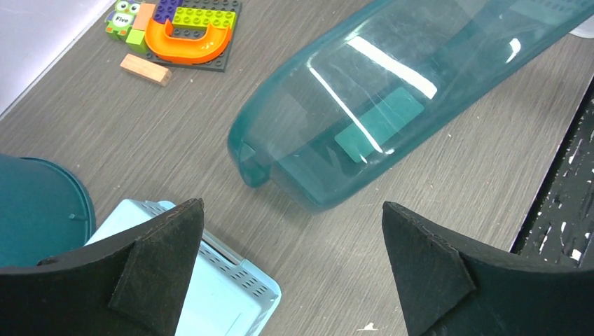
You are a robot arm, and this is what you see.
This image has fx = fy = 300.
How far away is the large container seen at (x=46, y=206) from the hand's fingertips? Distance is 35.3 cm.
The small light-blue basket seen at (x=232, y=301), relative to the gripper: left side or right side? For the small light-blue basket, it's left.
Give the along-axis distance from the fingertip plane to the small light-blue basket. 0.7 cm or so.
